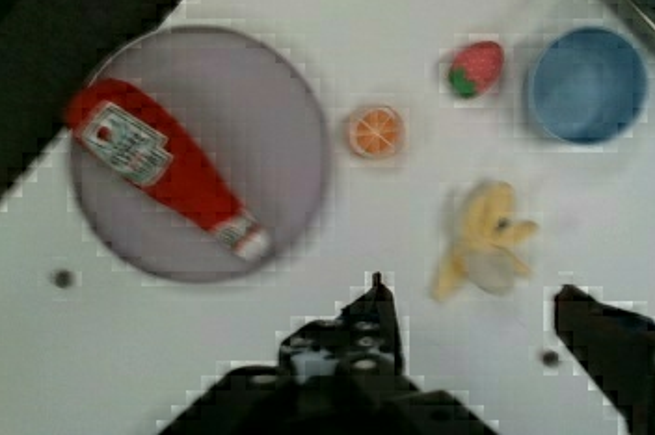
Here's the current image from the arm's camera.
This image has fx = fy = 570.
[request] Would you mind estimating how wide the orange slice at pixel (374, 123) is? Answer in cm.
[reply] It's about 5.5 centimetres across.
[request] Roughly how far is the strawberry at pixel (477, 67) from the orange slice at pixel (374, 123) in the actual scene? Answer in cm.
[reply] Just about 11.4 centimetres.
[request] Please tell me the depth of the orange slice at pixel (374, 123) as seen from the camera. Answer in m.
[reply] Estimated at 0.582 metres.
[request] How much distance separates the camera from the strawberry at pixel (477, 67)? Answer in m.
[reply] It's 0.558 metres away.
